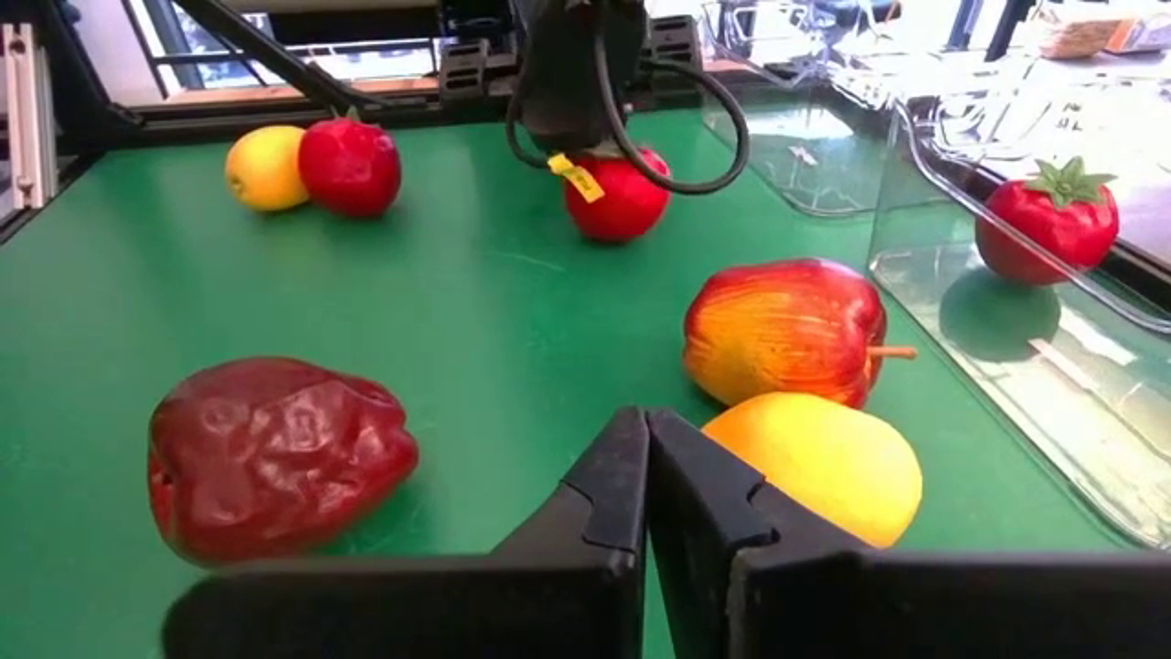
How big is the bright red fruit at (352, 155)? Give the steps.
Physical size ≈ 6.3 cm
Edges: (337, 211), (362, 123)
Size in pixels = sqrt((362 - 337)^2 + (211 - 123)^2) = 91 px
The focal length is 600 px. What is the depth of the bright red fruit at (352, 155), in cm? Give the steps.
Depth = focal length * physical size / size in pixels = 600 * 6.3 / 91 = 41.5 cm
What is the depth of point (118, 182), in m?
0.496
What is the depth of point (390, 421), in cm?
22.4
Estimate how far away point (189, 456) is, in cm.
18.4
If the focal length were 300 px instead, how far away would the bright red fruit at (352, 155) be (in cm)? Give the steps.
Depth = focal length * physical size / size in pixels = 300 * 6.3 / 91 = 20.8 cm
